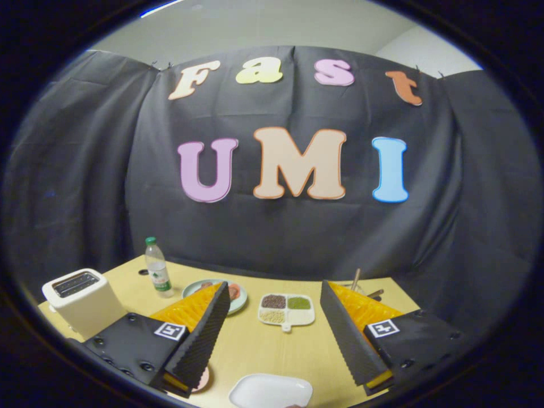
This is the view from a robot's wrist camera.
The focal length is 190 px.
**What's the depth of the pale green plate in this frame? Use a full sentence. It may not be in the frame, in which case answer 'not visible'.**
The scene depth at the pale green plate is 53.7 cm.

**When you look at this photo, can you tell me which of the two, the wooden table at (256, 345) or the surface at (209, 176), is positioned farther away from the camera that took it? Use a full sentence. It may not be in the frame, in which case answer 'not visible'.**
Of the wooden table at (256, 345) and the surface at (209, 176), the one sitting further away is the surface at (209, 176).

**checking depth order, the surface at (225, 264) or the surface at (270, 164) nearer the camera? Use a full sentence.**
In the depth comparison of the surface at (225, 264) and the surface at (270, 164), the closer one is the surface at (270, 164).

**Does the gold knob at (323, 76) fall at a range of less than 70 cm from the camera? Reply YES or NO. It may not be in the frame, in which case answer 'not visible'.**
not visible

